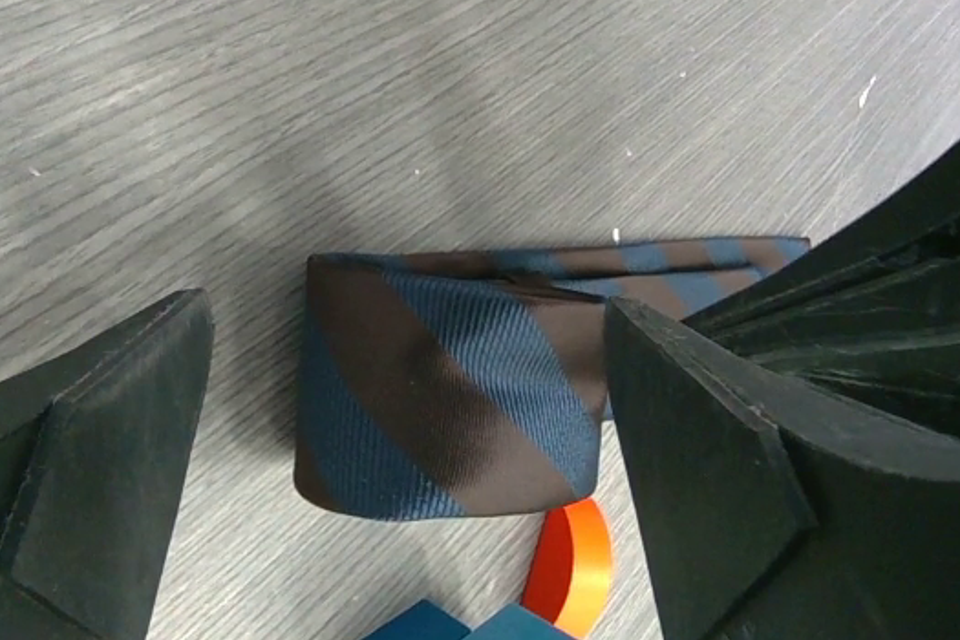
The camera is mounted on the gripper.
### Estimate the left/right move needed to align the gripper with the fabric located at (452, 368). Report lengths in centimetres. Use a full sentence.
The side offset from the fingertips to the fabric located at (452, 368) works out to 1.0 cm right.

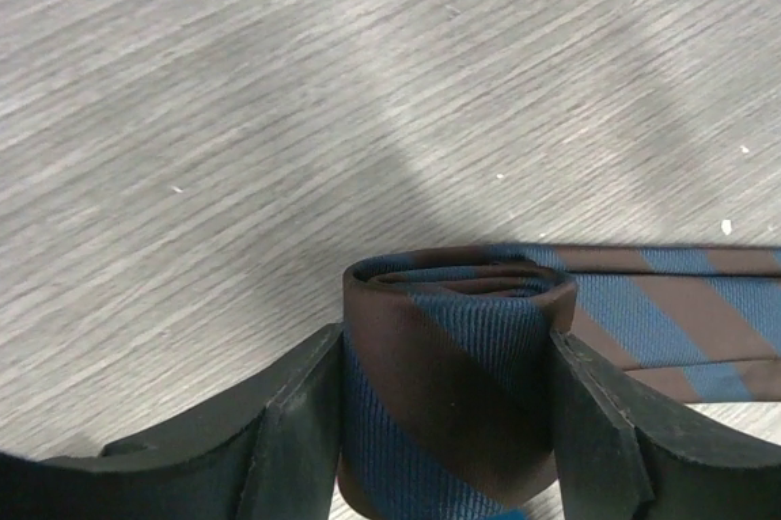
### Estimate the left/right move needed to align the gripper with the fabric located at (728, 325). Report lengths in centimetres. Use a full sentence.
The side offset from the fingertips to the fabric located at (728, 325) works out to 11.2 cm right.

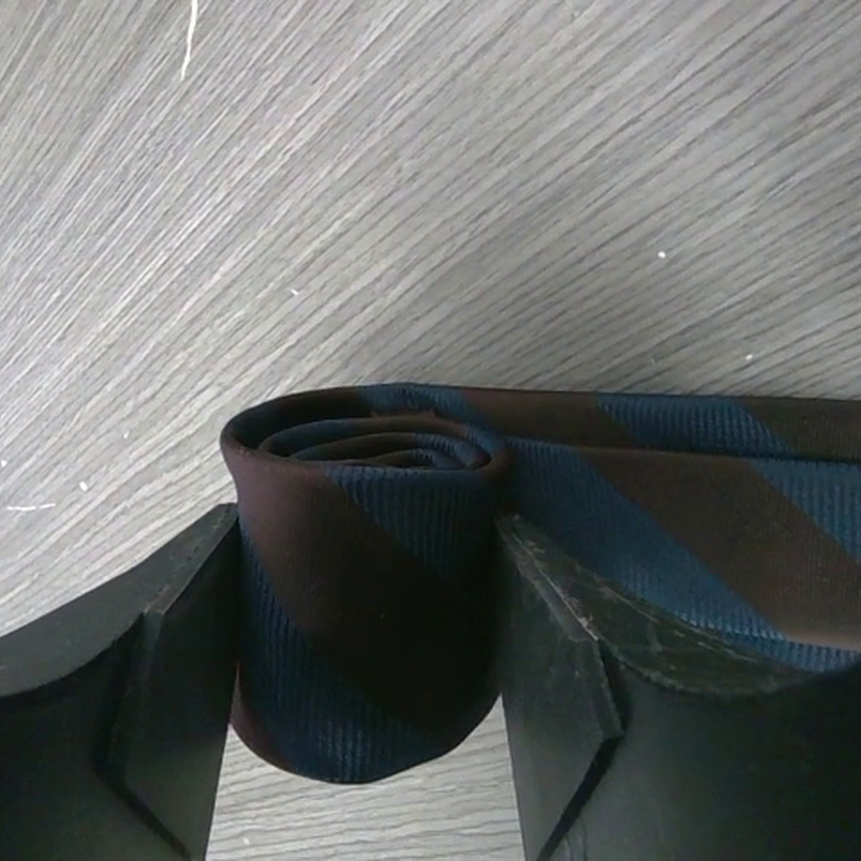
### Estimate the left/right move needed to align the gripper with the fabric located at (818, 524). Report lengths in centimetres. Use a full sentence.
The side offset from the fingertips to the fabric located at (818, 524) works out to 8.0 cm right.

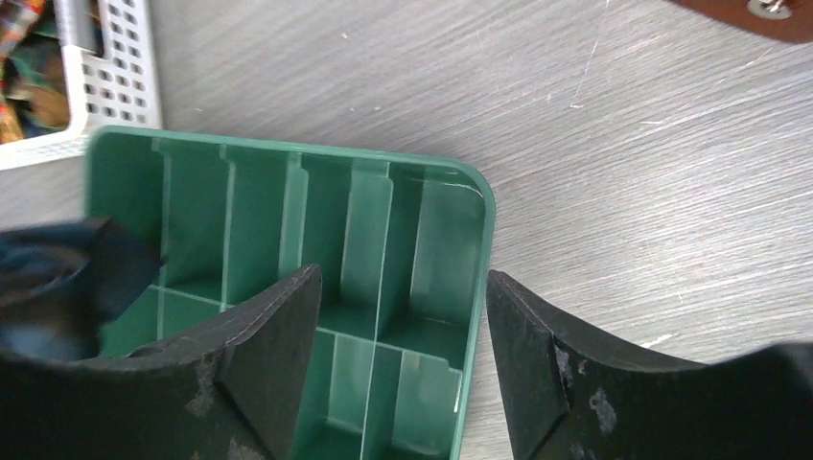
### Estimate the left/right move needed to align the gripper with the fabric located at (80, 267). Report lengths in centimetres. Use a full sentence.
The side offset from the fingertips to the fabric located at (80, 267) works out to 16.7 cm left.

